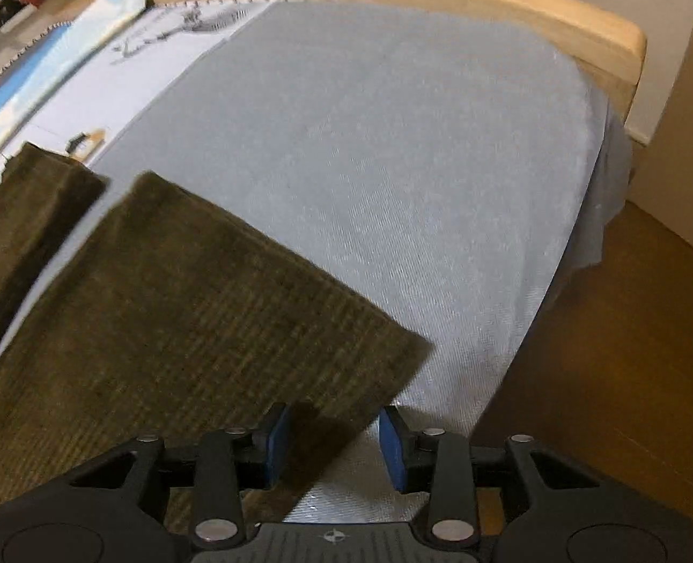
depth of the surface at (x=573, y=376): It's roughly 55.9 centimetres from the lens.
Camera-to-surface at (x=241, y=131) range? Approximately 28.9 centimetres.
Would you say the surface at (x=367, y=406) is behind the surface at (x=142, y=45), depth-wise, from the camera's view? No.
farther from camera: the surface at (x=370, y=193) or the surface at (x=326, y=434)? I'd go with the surface at (x=370, y=193).
